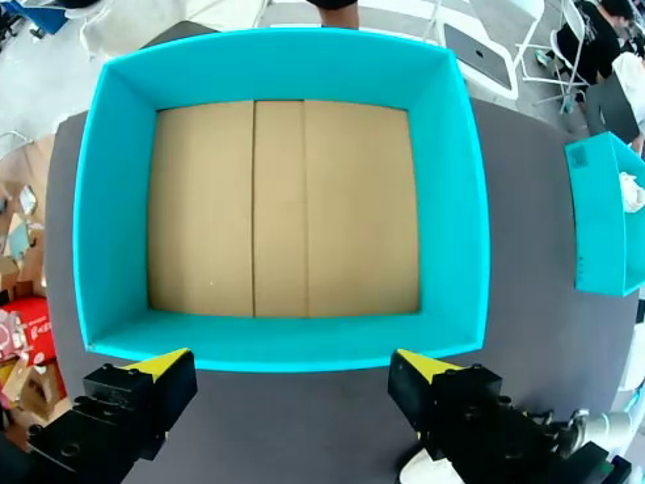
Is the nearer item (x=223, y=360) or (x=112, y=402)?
(x=112, y=402)

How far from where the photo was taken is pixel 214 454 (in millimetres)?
315

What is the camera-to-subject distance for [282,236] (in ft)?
1.083

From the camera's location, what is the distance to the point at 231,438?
0.320 m

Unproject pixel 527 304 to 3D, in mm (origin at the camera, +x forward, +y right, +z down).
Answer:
(379, 362, 105)

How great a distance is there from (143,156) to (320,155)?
232 mm

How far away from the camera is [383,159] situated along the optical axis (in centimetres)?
34.7

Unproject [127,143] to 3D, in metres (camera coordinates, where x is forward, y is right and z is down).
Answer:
(0.253, -0.226, -0.119)

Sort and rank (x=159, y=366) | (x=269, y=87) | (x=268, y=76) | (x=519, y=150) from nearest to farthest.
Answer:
1. (x=159, y=366)
2. (x=268, y=76)
3. (x=269, y=87)
4. (x=519, y=150)

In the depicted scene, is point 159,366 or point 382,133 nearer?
point 159,366

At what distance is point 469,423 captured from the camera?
0.177ft

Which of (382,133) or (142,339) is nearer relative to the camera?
(142,339)

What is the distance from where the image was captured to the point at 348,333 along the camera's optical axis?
0.268m

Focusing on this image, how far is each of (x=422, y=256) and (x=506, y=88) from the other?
96.1cm

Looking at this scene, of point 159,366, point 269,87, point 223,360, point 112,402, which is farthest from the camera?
point 269,87

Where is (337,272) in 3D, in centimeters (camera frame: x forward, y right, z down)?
(33.6, 1.8, 3.6)

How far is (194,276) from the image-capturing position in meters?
0.316

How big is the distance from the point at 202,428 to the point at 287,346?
0.247 metres

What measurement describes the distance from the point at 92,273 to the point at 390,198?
349 millimetres

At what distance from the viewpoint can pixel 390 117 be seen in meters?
0.350

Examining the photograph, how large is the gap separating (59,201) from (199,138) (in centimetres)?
27.6

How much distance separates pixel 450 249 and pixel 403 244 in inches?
3.12

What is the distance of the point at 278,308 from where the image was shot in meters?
0.327
